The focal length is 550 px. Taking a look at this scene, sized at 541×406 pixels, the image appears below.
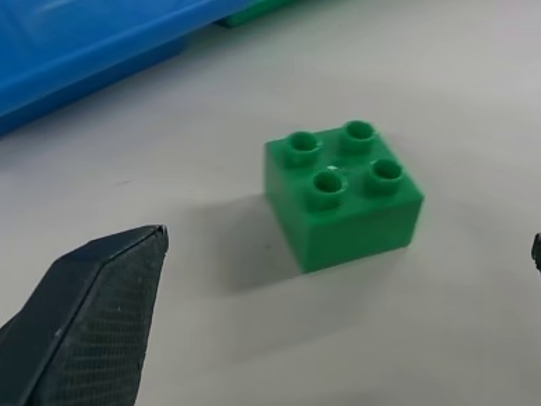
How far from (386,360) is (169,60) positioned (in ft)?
0.463

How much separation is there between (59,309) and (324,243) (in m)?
0.076

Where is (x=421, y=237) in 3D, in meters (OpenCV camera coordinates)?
(0.041, 0.010, 0.148)

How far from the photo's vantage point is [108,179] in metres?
0.160

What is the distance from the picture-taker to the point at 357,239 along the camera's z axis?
0.448ft

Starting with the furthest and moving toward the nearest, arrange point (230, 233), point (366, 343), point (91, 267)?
point (230, 233) → point (366, 343) → point (91, 267)

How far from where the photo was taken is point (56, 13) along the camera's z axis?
14.2cm

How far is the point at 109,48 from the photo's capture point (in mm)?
152

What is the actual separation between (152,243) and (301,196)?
4.8cm

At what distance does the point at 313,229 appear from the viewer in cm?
12.9

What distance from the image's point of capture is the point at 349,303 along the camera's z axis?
0.132 metres

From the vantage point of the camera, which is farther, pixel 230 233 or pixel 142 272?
pixel 230 233

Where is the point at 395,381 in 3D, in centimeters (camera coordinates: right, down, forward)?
(2.7, 3.9, 11.5)

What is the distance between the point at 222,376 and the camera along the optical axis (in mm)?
116

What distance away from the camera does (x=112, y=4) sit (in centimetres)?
15.1

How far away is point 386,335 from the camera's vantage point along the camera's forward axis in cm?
12.5

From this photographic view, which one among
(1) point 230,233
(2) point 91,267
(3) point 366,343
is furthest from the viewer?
(1) point 230,233

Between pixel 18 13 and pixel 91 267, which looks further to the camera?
pixel 18 13

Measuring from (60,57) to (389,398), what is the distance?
115mm

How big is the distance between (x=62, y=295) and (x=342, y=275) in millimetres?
82

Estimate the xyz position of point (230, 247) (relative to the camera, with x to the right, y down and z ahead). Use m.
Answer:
(-0.010, 0.012, 0.144)

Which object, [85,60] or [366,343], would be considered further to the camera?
[85,60]
